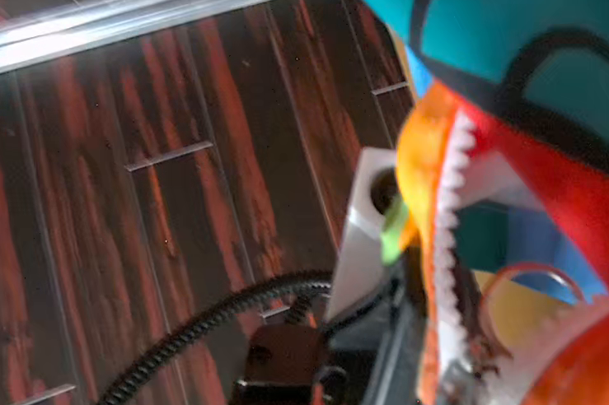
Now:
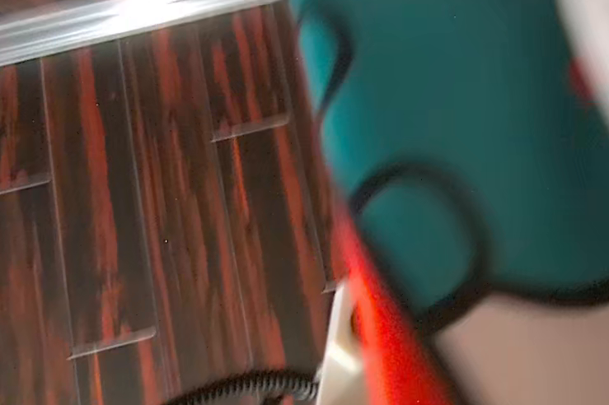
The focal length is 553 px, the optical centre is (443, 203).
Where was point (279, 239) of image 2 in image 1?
[210, 268]
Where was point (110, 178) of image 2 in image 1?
[13, 221]
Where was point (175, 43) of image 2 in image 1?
[79, 71]
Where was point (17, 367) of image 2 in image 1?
out of view
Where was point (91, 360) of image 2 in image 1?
out of view
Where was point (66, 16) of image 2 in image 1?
out of view
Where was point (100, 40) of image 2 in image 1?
out of view
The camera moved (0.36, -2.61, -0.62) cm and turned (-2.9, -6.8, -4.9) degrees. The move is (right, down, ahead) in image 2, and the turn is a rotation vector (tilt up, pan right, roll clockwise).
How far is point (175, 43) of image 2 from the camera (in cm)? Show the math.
Same point in image 1: (79, 71)
Lens distortion: small, but non-square pixels can throw off triangulation
Estimated depth ~ 80.3 cm
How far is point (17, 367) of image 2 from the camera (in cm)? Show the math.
Same point in image 1: out of view, so can't triangulate
Estimated depth ~ 72.6 cm
